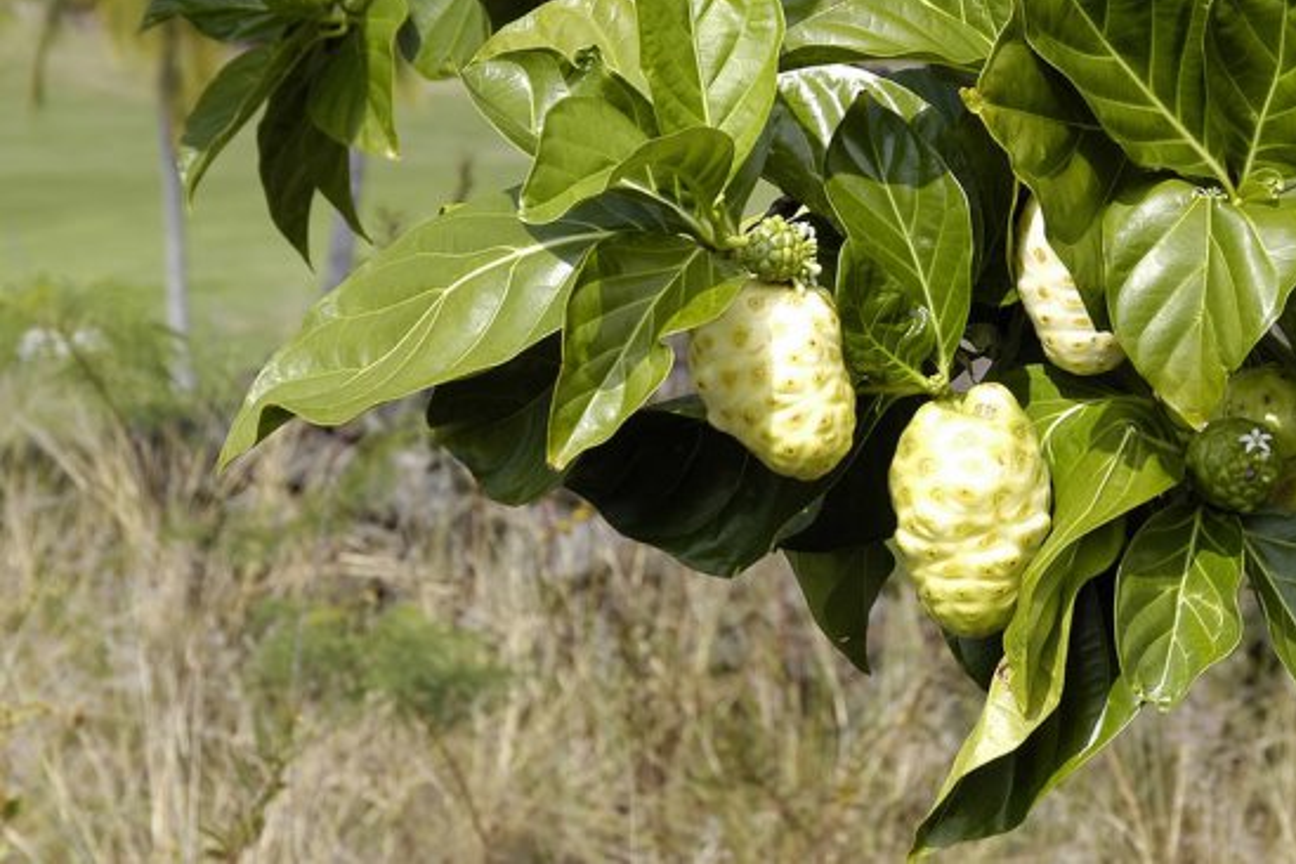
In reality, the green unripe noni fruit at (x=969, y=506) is 2.3 inches wide.
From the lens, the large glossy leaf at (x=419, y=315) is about 42.9 inches away.
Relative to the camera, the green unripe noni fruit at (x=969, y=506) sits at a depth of 41.4 inches.
